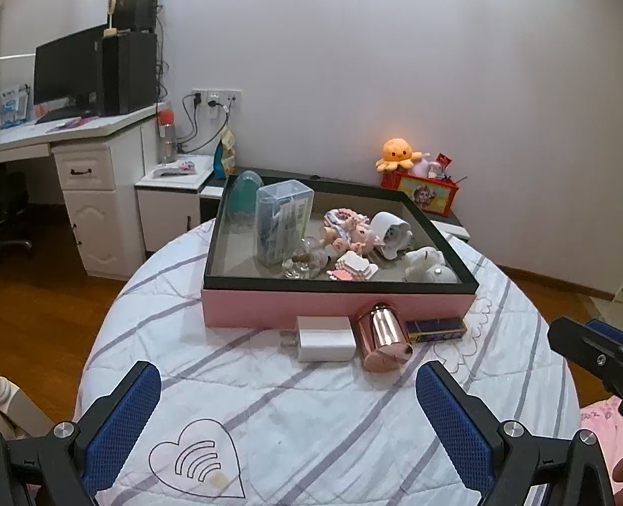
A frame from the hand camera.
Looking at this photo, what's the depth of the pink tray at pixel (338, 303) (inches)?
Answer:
10.9 in.
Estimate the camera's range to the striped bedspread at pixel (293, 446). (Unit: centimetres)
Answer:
Maybe 18.8 cm.
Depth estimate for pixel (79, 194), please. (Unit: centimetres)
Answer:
The camera is 97.4 cm from pixel (79, 194).
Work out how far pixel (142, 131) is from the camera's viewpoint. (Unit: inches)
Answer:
It's about 43.7 in away.
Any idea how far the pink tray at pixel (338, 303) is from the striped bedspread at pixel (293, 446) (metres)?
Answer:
I get 0.131 m.
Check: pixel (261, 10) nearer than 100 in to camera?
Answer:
yes
